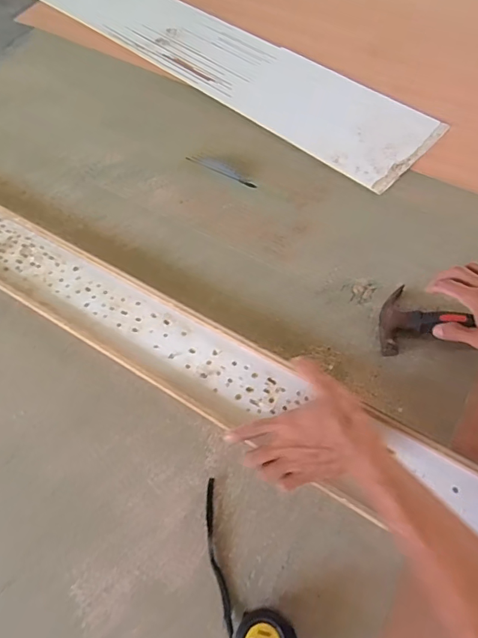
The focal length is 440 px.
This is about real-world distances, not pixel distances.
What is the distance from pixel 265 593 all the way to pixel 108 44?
111.8 centimetres

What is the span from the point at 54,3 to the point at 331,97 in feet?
2.643

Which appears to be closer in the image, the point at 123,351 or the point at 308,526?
the point at 308,526

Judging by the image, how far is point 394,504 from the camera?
402mm

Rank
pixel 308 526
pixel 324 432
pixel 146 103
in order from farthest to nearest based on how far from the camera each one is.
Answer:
pixel 146 103 → pixel 308 526 → pixel 324 432

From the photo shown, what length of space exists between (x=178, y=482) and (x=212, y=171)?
0.517m

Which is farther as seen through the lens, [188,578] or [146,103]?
[146,103]

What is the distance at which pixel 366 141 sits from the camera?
2.507 feet

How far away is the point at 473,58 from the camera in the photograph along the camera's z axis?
0.816 meters

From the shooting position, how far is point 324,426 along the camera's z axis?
0.488m

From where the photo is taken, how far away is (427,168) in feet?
2.357

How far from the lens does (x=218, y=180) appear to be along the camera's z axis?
776 mm

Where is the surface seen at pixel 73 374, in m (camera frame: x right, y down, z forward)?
(-0.230, 0.071, 0.653)

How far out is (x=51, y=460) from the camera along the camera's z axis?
24.03 inches

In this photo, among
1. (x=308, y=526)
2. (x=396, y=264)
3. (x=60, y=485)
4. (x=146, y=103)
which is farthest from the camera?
(x=146, y=103)

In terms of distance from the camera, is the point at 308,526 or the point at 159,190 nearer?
the point at 308,526

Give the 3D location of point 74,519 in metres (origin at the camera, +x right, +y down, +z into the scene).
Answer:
(-0.195, 0.234, 0.575)

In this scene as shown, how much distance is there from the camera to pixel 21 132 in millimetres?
899

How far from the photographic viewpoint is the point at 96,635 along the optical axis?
0.525 metres

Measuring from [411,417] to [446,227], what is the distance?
0.320 metres

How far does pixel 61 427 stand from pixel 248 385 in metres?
0.258

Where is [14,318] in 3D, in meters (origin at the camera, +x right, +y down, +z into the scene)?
(-0.338, -0.008, 0.700)

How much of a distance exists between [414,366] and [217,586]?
355mm
